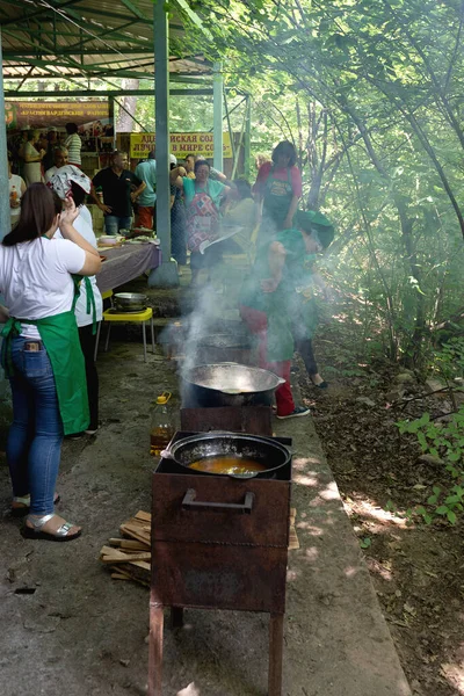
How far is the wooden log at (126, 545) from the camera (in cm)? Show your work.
Endpoints: (108, 543), (150, 546)
Physical size ~ 24.2 cm
Size in pixels = sqrt((150 - 108)**2 + (546 - 543)**2) = 42 px
Focal length ~ 640 px
Distance from the camera = focal length * physical size / size in pixels = 640 * 24.2 / 42 = 368.8 cm
